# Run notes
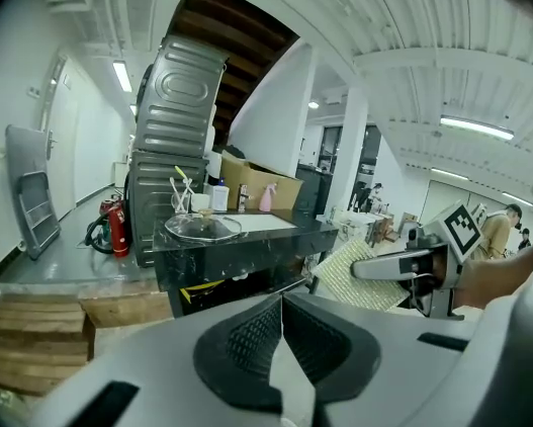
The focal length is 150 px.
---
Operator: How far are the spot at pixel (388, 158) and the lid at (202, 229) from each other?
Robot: Around 6.28 meters.
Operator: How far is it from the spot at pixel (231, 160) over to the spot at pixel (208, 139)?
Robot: About 0.25 meters apart.
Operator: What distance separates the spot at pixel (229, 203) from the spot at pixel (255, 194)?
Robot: It comes to 0.20 meters.
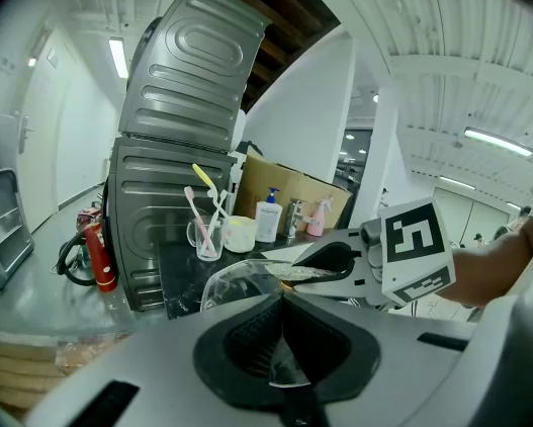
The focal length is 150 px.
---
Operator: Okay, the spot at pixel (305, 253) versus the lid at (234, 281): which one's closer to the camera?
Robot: It looks like the spot at pixel (305, 253) is nearer.
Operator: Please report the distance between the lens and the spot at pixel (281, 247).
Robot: 0.56 meters, roughly.
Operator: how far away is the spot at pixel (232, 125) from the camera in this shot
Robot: 0.65 meters or so.
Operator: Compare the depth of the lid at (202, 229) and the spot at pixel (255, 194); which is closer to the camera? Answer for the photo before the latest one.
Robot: the lid at (202, 229)
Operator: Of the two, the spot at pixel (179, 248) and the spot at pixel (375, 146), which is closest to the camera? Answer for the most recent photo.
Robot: Should be the spot at pixel (179, 248).
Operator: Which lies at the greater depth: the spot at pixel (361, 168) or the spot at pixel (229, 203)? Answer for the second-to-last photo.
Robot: The spot at pixel (361, 168) is deeper.
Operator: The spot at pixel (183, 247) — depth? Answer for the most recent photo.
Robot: Estimated at 0.40 meters.
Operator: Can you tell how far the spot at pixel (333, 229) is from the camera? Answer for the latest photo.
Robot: Roughly 1.00 meters.
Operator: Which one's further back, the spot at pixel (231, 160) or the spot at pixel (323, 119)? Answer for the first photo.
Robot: Looks like the spot at pixel (323, 119).
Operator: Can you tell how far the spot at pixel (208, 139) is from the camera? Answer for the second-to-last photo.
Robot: About 1.06 meters.
